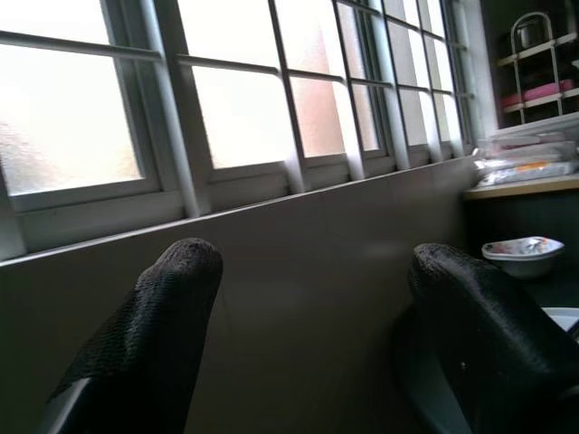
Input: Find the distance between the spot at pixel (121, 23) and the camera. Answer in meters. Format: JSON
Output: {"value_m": 0.423}
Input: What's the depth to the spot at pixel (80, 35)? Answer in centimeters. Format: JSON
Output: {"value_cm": 39.9}
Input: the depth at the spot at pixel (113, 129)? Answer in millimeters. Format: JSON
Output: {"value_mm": 418}
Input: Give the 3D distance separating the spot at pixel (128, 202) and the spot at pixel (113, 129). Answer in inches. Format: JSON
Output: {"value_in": 3.4}
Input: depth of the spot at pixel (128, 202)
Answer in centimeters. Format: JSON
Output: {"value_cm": 40.9}
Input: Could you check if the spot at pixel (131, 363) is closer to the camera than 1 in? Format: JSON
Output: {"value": false}
